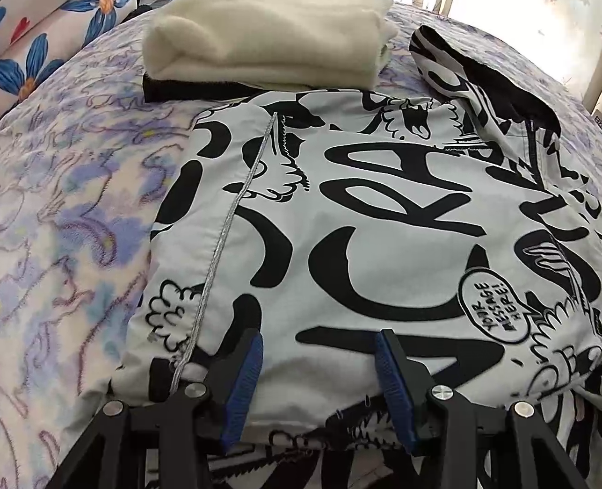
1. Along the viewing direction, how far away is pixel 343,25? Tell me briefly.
Close to 22.0 cm.
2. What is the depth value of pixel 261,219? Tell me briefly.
15.8 cm, roughly.
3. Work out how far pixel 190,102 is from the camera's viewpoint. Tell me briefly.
27.0 cm.
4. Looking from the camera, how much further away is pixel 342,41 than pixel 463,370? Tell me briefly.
Pixel 342,41 sits 10.7 cm further back.
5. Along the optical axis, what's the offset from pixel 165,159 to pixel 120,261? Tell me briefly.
Around -5.8 cm, I think.
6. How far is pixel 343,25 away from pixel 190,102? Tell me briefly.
Approximately 17.7 cm.
